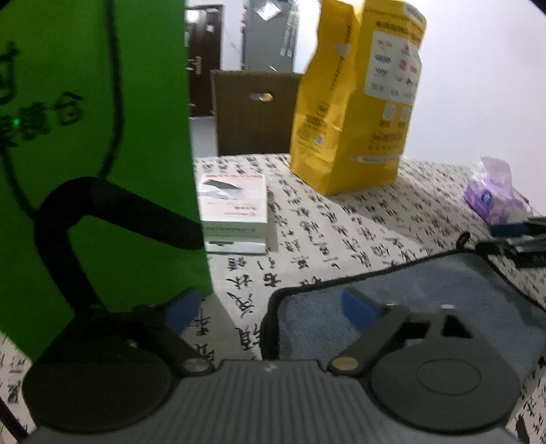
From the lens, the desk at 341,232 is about 30.3 cm away.
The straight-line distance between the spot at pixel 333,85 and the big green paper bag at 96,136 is 32.0 cm.
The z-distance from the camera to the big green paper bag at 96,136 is 9.5 cm.
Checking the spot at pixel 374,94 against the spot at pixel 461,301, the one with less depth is the spot at pixel 461,301.
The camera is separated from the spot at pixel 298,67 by 234.8 cm.
